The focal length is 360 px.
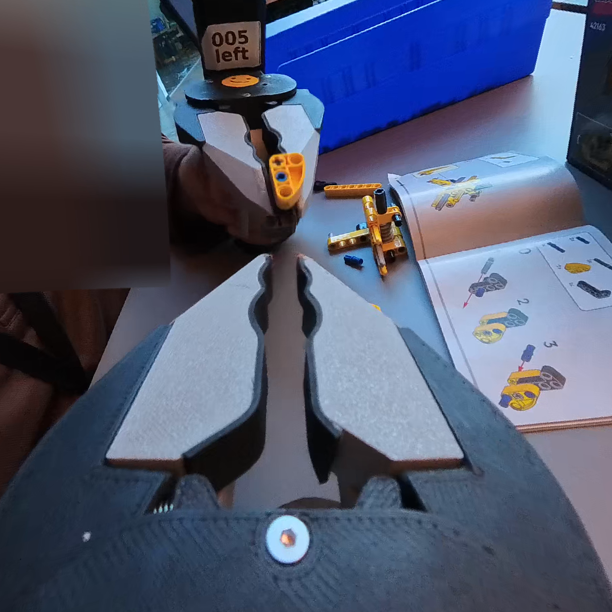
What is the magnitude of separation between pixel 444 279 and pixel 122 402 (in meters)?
0.20

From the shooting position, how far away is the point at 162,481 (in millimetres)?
60

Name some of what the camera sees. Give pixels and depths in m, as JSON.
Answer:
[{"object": "loose blue pin", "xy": [353, 259], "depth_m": 0.265}, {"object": "open instruction booklet", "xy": [553, 332], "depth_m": 0.188}, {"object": "yellow beam", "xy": [352, 190], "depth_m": 0.328}, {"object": "partly built yellow assembly", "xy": [382, 230], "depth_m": 0.255}, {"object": "blue bin", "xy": [414, 40], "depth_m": 0.346}]

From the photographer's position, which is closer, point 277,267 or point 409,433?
point 409,433

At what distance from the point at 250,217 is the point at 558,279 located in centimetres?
19.8

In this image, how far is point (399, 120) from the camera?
40.5cm

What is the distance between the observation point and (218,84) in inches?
9.25

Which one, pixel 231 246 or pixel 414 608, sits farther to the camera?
pixel 231 246

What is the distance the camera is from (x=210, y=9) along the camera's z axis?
209 millimetres

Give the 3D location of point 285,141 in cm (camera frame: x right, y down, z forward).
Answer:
(-1.2, -8.5, 18.1)

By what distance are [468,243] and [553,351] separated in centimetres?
8.9

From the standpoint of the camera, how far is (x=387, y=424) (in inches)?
2.84

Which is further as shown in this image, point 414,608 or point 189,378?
point 189,378

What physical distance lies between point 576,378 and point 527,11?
377 millimetres

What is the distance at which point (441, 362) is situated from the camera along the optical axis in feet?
0.29

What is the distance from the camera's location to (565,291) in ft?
0.66

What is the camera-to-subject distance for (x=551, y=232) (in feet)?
0.77

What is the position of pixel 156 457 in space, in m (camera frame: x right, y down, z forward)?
(-0.027, 0.027, 0.063)
